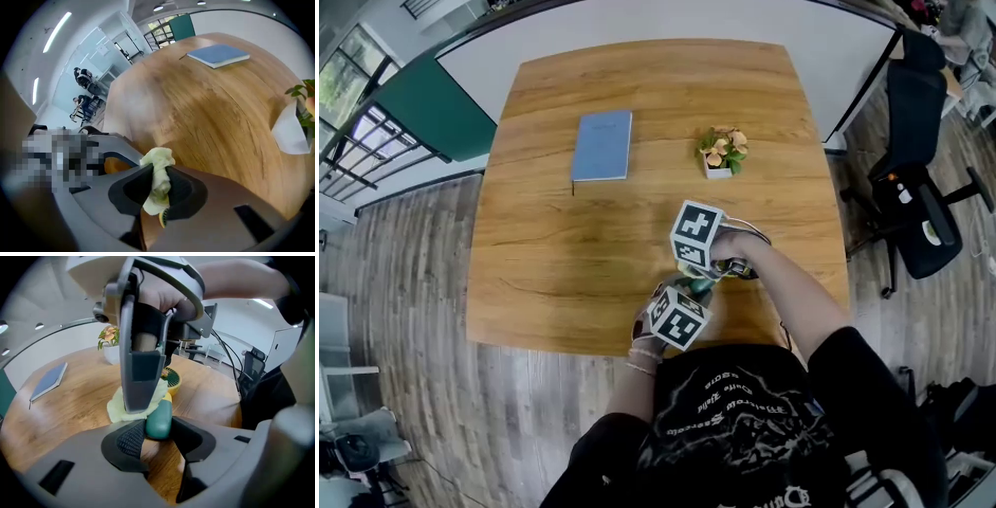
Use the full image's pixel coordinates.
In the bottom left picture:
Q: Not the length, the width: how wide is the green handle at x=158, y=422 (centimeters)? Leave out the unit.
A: 2.9
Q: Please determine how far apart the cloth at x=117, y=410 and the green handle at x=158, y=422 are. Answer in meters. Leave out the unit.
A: 0.062
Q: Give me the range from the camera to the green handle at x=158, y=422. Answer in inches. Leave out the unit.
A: 3.2
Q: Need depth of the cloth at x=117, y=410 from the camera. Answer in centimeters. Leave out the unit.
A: 9.6
